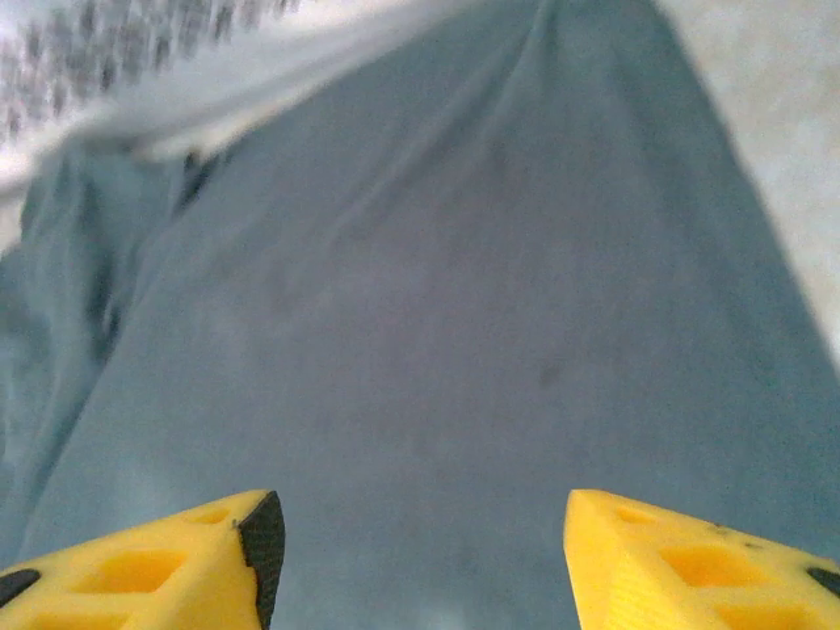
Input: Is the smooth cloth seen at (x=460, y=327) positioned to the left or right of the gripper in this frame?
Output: right
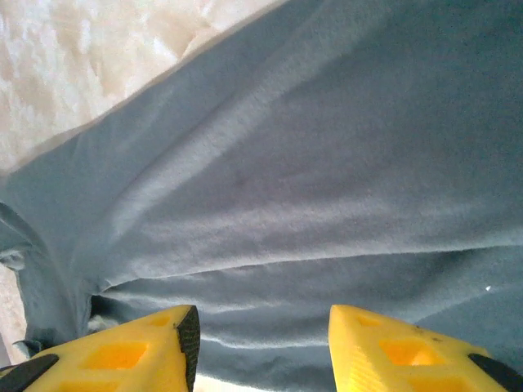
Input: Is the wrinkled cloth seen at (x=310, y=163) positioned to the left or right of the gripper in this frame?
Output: right
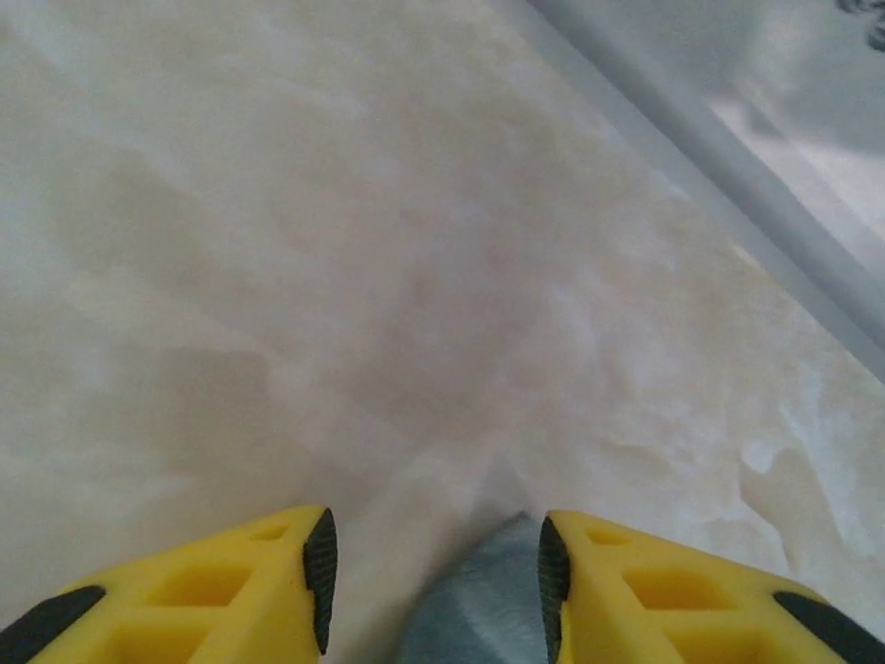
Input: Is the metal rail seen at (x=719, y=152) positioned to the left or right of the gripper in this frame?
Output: right
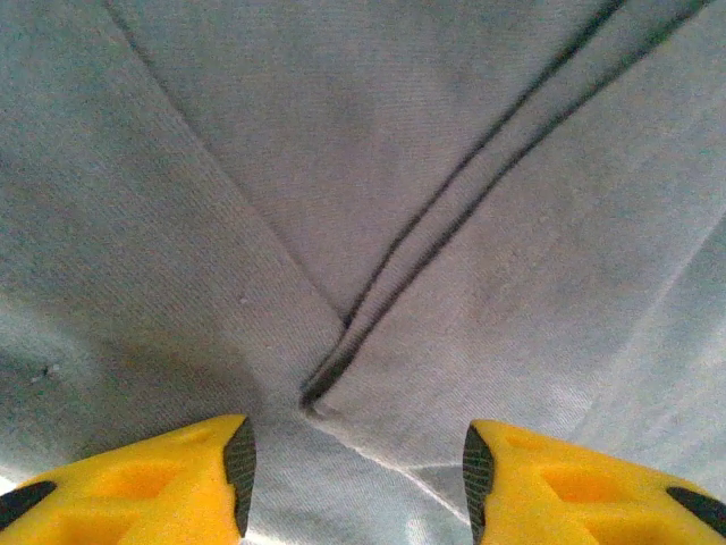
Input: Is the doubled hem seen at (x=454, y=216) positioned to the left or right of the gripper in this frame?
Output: right
